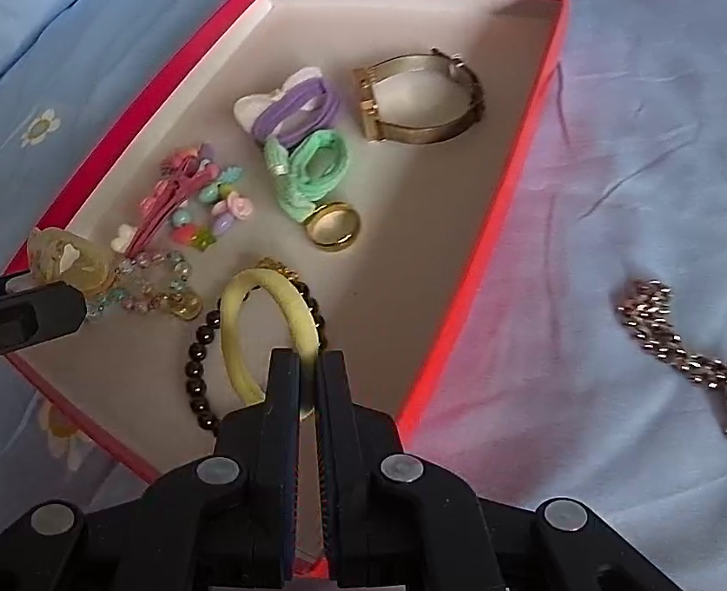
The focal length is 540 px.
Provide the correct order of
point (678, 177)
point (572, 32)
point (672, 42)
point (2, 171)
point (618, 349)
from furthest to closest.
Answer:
point (2, 171) > point (572, 32) > point (672, 42) > point (678, 177) > point (618, 349)

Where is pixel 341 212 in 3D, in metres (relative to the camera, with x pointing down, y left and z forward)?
(-0.035, 0.009, 0.224)

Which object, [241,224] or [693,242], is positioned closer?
[693,242]

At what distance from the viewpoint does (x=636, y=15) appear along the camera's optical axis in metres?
0.246

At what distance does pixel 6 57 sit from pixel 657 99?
2.301 feet

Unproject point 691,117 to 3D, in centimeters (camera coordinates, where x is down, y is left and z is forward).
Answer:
(-7.4, -15.3, 20.2)

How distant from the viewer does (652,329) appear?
6.27 inches

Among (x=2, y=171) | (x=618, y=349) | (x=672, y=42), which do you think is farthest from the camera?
(x=2, y=171)

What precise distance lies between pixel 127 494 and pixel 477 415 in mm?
131

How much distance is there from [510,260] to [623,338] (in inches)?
2.04

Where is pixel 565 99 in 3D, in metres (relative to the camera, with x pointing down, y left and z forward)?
(-0.089, -0.098, 0.228)

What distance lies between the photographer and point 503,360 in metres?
0.172

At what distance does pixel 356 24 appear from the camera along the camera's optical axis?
292 mm

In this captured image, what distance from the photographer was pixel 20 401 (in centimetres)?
23.2

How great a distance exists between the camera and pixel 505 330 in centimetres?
17.7

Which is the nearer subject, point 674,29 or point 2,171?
point 674,29

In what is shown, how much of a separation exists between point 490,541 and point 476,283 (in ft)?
0.387

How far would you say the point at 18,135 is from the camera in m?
0.411

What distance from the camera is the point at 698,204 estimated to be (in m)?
0.178

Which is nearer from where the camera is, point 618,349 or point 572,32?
point 618,349

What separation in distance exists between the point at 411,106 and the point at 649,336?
0.154m

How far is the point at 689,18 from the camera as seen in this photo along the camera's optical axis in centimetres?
22.7

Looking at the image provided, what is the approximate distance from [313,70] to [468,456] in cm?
19.3
